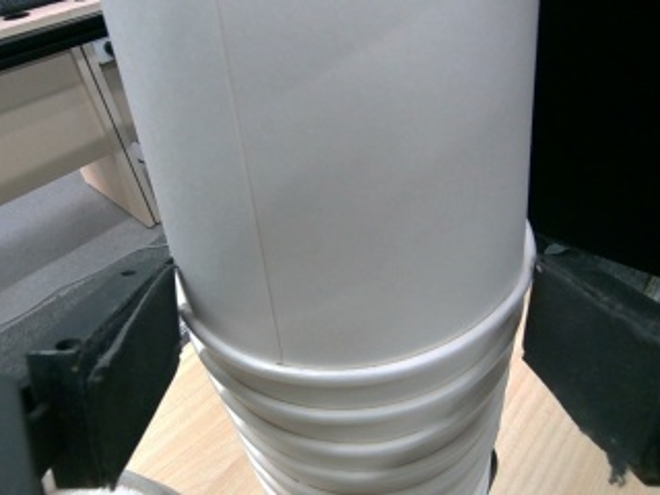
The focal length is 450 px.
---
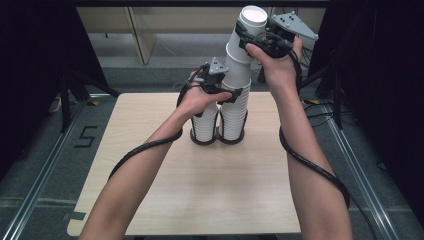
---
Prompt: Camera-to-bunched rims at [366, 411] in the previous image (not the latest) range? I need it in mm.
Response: 79

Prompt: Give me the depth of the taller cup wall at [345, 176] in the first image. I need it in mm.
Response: 59

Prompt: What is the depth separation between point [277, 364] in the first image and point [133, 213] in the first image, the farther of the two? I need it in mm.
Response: 1616

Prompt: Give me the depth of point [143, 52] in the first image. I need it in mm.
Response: 59

